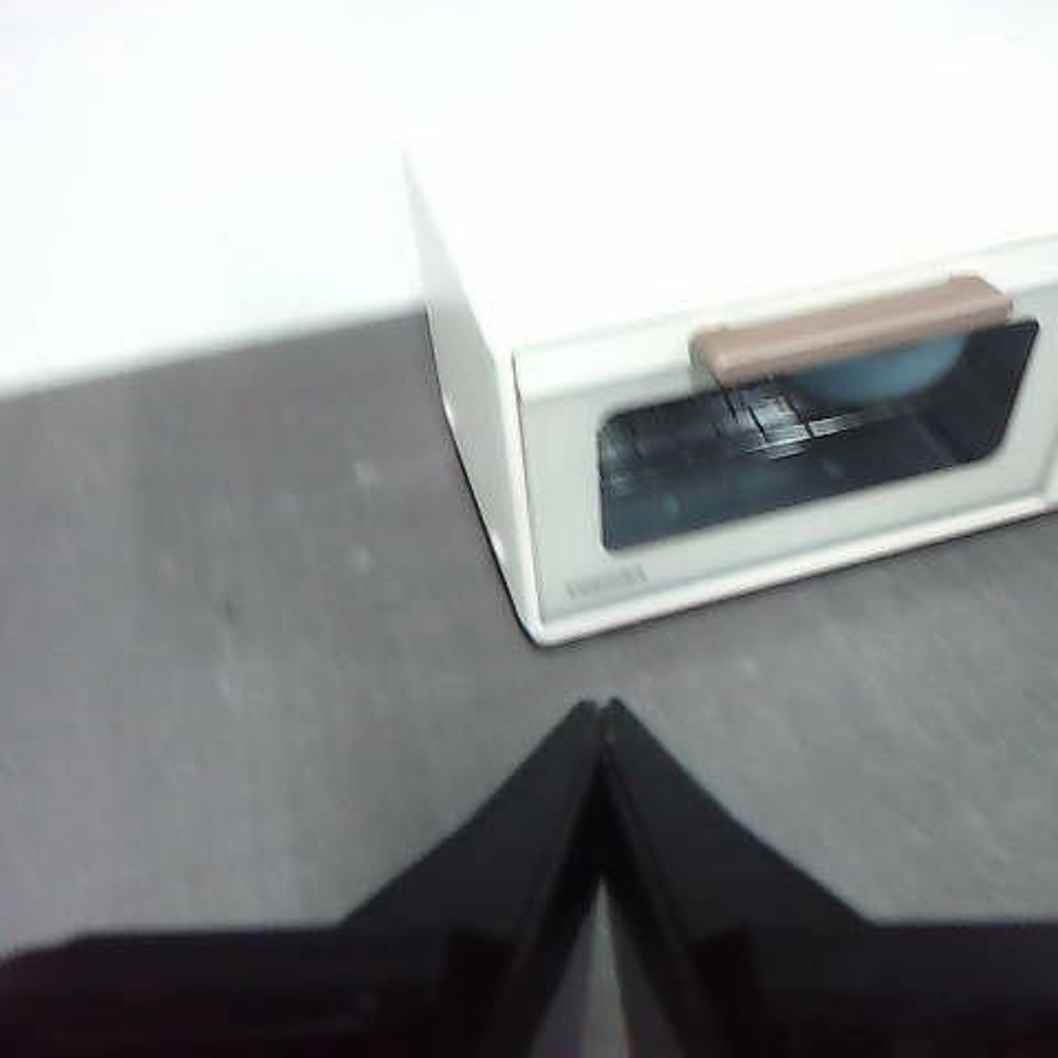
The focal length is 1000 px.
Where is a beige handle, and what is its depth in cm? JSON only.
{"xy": [957, 307], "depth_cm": 40.8}
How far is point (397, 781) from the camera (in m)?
0.475
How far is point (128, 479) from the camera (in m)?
0.640
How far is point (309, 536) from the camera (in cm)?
59.9
